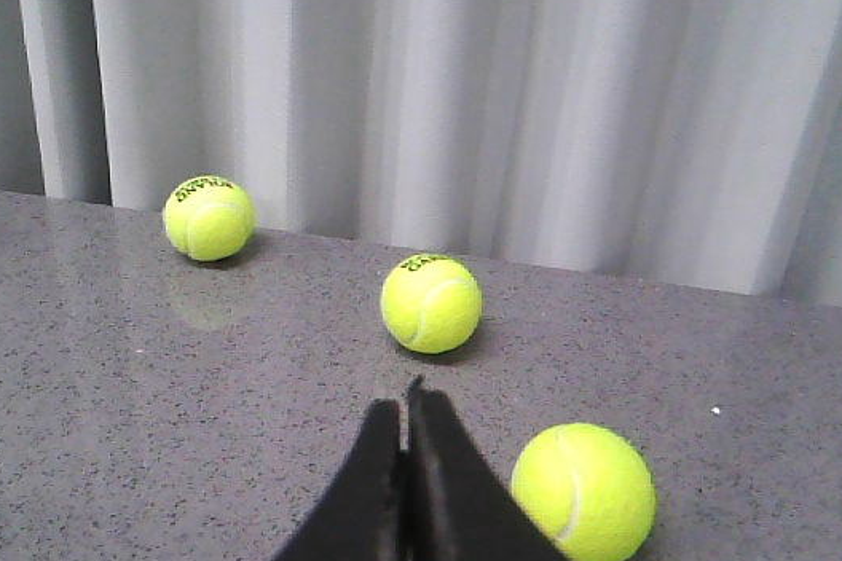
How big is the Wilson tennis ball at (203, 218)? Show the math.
True size ≈ 6.8 cm
Endpoints: (163, 218), (254, 218)
Size in the image = 254 - 163 = 91 px
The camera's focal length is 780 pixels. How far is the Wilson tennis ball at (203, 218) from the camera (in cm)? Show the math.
Depth = focal length * true size / size in the image = 780 * 6.8 / 91 = 58.3 cm
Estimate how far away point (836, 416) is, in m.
0.505
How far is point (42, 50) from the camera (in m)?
0.649
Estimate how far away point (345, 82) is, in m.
0.653
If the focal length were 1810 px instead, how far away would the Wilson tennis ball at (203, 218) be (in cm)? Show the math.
Depth = focal length * true size / size in the image = 1810 * 6.8 / 91 = 135.3 cm
